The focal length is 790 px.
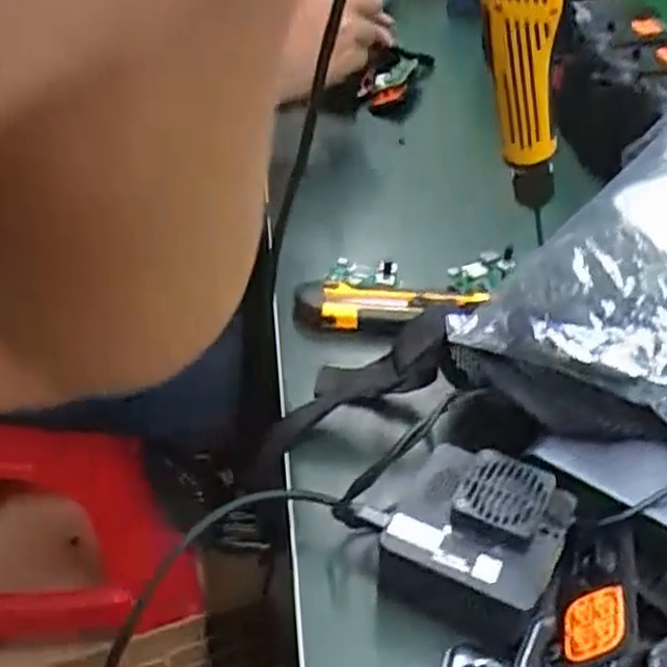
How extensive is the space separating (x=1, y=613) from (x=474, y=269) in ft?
2.768

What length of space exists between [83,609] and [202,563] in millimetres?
176

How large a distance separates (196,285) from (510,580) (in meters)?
0.227

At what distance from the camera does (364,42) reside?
68.8 centimetres

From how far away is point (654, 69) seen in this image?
23.74 inches

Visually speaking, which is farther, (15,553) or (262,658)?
(15,553)

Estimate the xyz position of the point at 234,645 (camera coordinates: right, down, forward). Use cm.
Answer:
(-14.3, 45.3, 111.6)

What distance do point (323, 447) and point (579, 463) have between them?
0.152m

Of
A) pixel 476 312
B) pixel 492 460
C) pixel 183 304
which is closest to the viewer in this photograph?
pixel 183 304

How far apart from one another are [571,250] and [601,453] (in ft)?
0.338

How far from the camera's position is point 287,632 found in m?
1.110

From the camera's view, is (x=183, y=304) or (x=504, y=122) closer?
(x=183, y=304)

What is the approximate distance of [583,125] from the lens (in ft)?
2.095

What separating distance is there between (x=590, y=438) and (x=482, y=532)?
0.081 m

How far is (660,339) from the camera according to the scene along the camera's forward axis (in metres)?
0.364

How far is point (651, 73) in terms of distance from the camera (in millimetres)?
602

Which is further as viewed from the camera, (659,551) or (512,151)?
(512,151)

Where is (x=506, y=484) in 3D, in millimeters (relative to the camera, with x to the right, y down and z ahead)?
(83, 73, 368)

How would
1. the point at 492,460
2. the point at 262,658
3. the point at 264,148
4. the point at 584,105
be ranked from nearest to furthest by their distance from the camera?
the point at 264,148 → the point at 492,460 → the point at 584,105 → the point at 262,658

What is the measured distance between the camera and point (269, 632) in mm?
1114

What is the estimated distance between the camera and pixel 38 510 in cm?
130.3

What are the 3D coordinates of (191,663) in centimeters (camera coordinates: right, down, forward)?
(-19.3, 45.2, 105.6)

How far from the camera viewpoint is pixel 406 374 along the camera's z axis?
438mm
